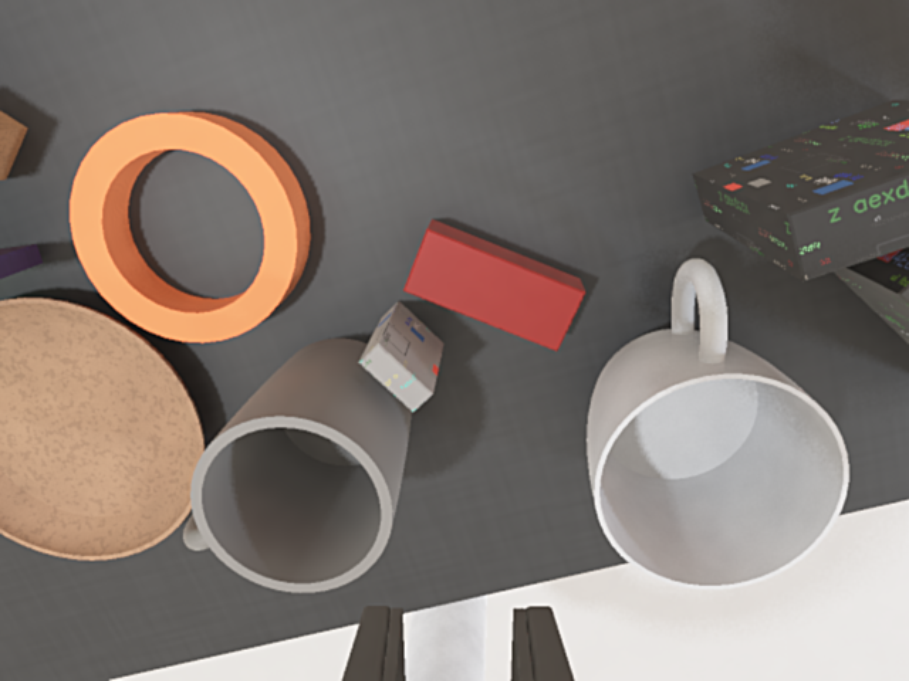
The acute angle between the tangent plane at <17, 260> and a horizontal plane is 90 degrees.
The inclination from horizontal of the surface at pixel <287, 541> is 89 degrees.
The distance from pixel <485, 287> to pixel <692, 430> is 13 centimetres.
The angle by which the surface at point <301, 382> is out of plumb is 2 degrees.
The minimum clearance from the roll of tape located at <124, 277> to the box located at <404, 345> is 5 centimetres.
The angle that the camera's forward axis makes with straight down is 20 degrees.
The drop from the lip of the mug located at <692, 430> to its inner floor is 7 centimetres.
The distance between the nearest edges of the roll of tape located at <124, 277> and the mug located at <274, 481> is 2 centimetres.
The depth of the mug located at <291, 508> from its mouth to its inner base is 9 centimetres.
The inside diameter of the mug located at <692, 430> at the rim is 10 centimetres.
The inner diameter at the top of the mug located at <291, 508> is 7 centimetres.
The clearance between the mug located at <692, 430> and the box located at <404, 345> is 7 centimetres.
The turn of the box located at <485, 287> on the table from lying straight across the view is 21 degrees.
